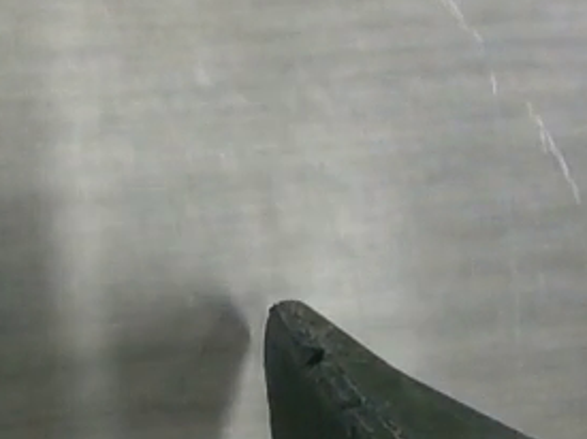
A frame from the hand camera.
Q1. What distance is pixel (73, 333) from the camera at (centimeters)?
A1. about 15.3 centimeters

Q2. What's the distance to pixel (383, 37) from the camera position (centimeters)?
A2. about 17.6 centimeters

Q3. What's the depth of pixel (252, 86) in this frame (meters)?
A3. about 0.166 meters

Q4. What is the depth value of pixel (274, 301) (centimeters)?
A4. about 16.6 centimeters

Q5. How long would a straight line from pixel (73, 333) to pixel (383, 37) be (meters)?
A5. about 0.078 meters

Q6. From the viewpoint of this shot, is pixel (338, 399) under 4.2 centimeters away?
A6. no

